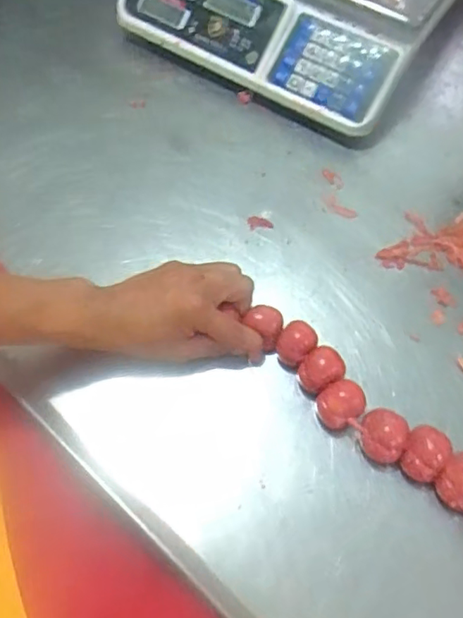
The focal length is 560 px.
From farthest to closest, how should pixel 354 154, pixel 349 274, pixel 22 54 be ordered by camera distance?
pixel 22 54, pixel 354 154, pixel 349 274

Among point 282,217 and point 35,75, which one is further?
point 35,75

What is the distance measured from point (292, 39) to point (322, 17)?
0.122 feet

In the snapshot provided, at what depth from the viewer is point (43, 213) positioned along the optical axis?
575 mm

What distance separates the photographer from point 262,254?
0.535 m

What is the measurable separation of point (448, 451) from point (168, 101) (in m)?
0.452

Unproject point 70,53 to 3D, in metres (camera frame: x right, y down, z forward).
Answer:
(-0.191, -0.304, 0.673)

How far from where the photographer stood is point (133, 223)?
0.579m

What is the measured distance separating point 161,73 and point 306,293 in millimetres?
315

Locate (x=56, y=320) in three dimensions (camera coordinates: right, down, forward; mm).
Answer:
(-132, 9, 425)

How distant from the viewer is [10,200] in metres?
0.572

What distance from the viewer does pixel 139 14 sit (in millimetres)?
621

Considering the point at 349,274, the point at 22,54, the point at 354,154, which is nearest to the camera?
the point at 349,274

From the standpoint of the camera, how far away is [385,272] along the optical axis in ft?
1.739

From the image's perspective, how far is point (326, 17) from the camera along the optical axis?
0.580 m

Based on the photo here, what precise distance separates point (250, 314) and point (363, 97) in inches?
10.78

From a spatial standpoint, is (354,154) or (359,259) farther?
(354,154)

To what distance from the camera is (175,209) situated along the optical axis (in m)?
0.575

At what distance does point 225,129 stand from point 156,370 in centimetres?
27.3

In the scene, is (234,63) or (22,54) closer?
(234,63)

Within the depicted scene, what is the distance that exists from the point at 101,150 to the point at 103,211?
0.063m

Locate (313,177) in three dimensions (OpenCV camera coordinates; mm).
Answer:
(86, -136, 580)

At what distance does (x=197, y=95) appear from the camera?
0.617 metres
